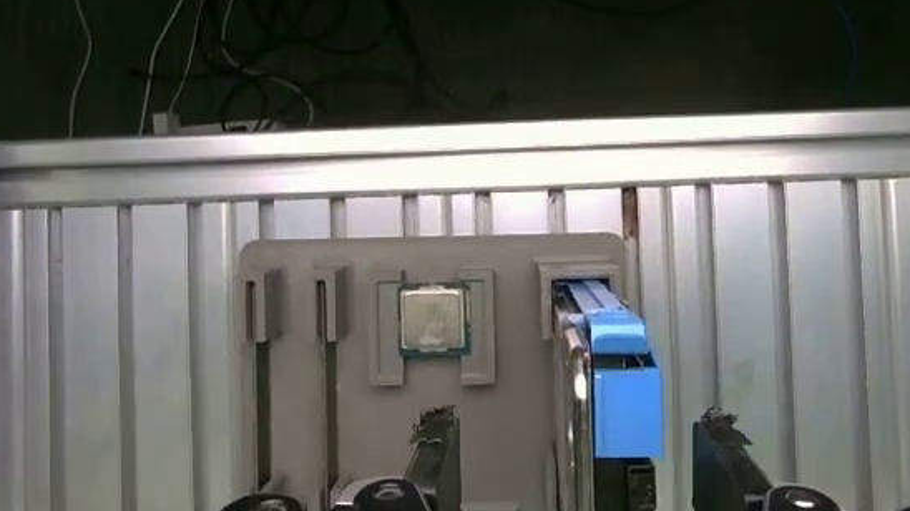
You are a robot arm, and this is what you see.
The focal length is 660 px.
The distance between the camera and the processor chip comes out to 33.5 centimetres.
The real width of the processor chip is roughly 3.4 centimetres.
